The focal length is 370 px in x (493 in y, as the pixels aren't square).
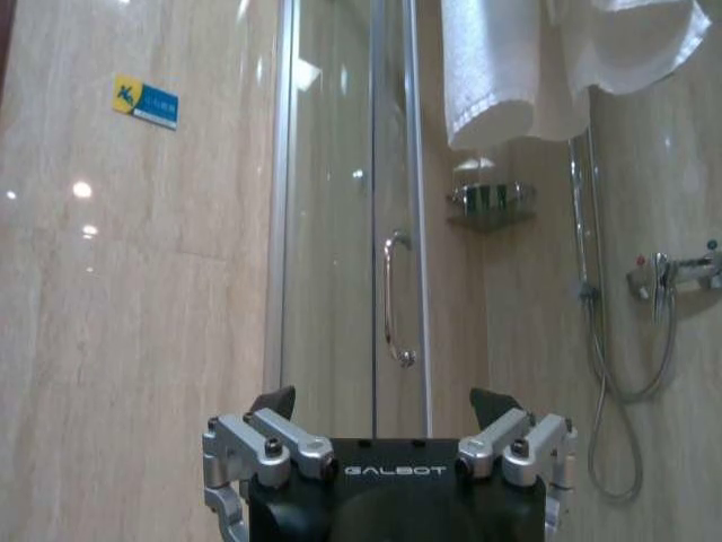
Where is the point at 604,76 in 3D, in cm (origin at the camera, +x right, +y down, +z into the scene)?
(30.9, -19.0, 46.1)

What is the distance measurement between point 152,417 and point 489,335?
1107 mm

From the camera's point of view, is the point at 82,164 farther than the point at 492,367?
No

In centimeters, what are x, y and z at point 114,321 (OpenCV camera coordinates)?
(-48.3, 6.7, 70.9)

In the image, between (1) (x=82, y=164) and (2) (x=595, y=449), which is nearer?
(1) (x=82, y=164)

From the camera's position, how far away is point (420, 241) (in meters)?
0.562

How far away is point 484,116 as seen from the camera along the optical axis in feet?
1.620

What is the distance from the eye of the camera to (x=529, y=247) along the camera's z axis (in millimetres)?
1280

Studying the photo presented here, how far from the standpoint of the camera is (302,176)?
90.8 centimetres

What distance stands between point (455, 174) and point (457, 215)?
130 mm

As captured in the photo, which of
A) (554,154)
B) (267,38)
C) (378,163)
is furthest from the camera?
(554,154)

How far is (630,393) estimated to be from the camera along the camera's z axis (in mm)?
982

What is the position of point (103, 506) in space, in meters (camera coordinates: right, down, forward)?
(-0.470, 0.314, 0.658)

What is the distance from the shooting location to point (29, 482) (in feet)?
2.005

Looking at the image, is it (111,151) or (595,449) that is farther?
(595,449)

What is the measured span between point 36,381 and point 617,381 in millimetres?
1338

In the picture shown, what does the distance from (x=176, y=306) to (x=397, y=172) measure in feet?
1.691

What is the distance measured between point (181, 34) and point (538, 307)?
47.09 inches

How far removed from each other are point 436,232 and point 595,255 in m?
0.493

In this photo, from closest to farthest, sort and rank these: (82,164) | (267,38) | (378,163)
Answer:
(378,163) < (82,164) < (267,38)

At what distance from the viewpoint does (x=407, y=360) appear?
0.544m

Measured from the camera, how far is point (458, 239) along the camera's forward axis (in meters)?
1.364

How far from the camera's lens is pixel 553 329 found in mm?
1174
